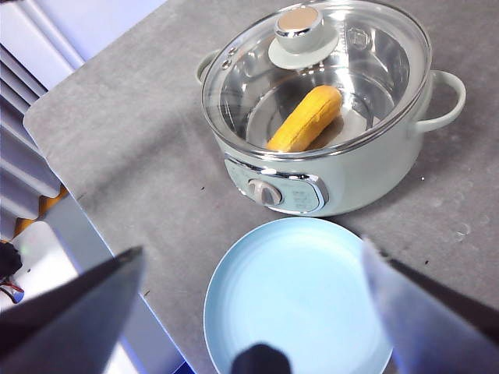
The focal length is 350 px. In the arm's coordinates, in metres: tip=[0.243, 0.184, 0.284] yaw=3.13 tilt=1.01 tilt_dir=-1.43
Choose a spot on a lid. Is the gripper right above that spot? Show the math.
Lid: at (316, 78)
Going straight down, the gripper lands at: (315, 368)
Error right in the picture ≈ 0.040 m
Error up in the picture ≈ 0.336 m
Picture right, in the arm's axes = (cos(yaw), sin(yaw)) = (cos(3.13), sin(3.13)) = (-1.000, 0.012)
Picture up, in the arm's axes = (-sin(yaw), cos(yaw)) = (-0.012, -1.000)
Move = error right * picture right + error up * picture up = 0.040 * (-1.000, 0.012) + 0.336 * (-0.012, -1.000) = (-0.044, -0.336) m
Goal = tip + move = (0.243, 0.184) + (-0.044, -0.336) = (0.199, -0.152) m
Distance to move = sqrt((-0.044)^2 + (-0.336)^2) = 0.339 m
Lined up (within 0.02 m)? 0.339 >= 0.02, so no
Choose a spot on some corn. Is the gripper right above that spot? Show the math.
Corn: at (305, 118)
Going straight down, the gripper lands at: (315, 368)
Error right in the picture ≈ 0.019 m (measured in the arm's xy plane; from this camera angle, the point appears left of the landing spot)
Error up in the picture ≈ 0.243 m
Picture right, in the arm's axes = (cos(yaw), sin(yaw)) = (cos(3.13), sin(3.13)) = (-1.000, 0.012)
Picture up, in the arm's axes = (-sin(yaw), cos(yaw)) = (-0.012, -1.000)
Move = error right * picture right + error up * picture up = 0.019 * (-1.000, 0.012) + 0.243 * (-0.012, -1.000) = (-0.022, -0.243) m
Goal = tip + move = (0.243, 0.184) + (-0.022, -0.243) = (0.221, -0.059) m
Distance to move = sqrt((-0.022)^2 + (-0.243)^2) = 0.244 m
Lined up (within 0.02 m)? 0.244 >= 0.02, so no
